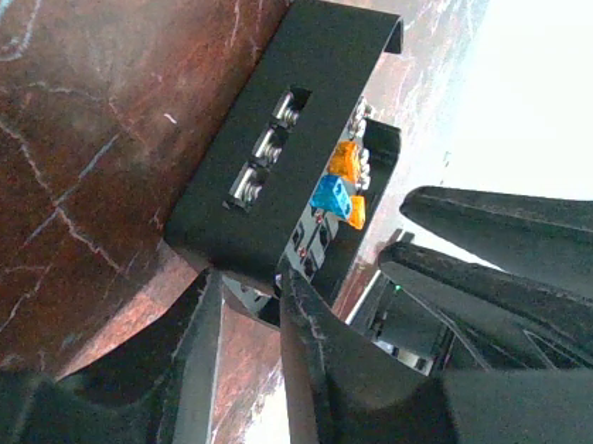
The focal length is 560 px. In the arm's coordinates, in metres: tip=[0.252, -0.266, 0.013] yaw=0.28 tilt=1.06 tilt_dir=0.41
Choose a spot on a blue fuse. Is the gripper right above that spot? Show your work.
Blue fuse: at (330, 195)
Where the gripper would land: (228, 274)
Offset right in the image: about 0.030 m
Offset up in the image: about 0.011 m
Image right, in the arm's axes = (cos(yaw), sin(yaw)) = (cos(0.28), sin(0.28)) = (0.961, 0.276)
Image up, in the arm's axes = (-sin(yaw), cos(yaw)) = (-0.276, 0.961)
Move = offset right * image right + offset up * image up = 0.030 * (0.961, 0.276) + 0.011 * (-0.276, 0.961) = (0.026, 0.019) m
New position = tip + move = (0.252, -0.266) + (0.026, 0.019) = (0.278, -0.247) m
Distance to move = sqrt(0.026^2 + 0.019^2) = 0.032 m
Lined up (within 0.02 m)? 0.032 >= 0.02, so no
